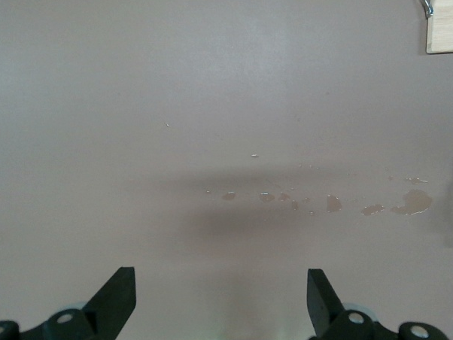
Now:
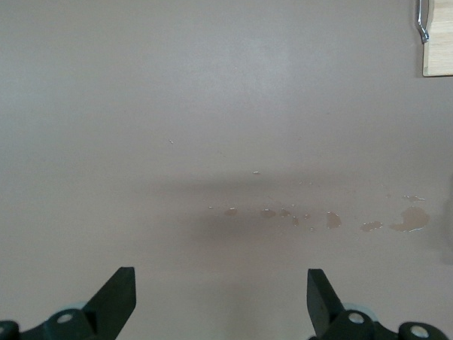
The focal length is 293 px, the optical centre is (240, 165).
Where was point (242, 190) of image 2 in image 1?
[240, 174]
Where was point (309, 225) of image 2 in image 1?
[309, 209]
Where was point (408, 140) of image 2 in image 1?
[410, 120]
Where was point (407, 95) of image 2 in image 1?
[410, 73]
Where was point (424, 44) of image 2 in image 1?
[427, 19]
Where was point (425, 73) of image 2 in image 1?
[429, 50]
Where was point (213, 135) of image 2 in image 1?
[209, 117]
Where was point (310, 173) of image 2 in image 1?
[309, 155]
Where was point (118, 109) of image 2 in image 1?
[111, 91]
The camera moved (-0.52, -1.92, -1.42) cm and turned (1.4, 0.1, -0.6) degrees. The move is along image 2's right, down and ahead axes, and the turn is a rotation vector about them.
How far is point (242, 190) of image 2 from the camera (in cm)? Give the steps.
In image 1: (240, 174)
Lens distortion: small
With the camera's turn undone = (240, 174) rotated by (-1.4, -0.1, 0.6) degrees = (239, 181)
Parallax in y = 181 - 190 = -9 px, too small to triangulate
Depth: about 58.9 cm
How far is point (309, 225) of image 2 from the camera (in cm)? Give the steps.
In image 1: (309, 209)
Lens distortion: small
With the camera's turn undone = (309, 209) rotated by (-1.4, -0.1, 0.6) degrees = (308, 217)
Parallax in y = 217 - 225 = -8 px, too small to triangulate
Depth: about 59.8 cm
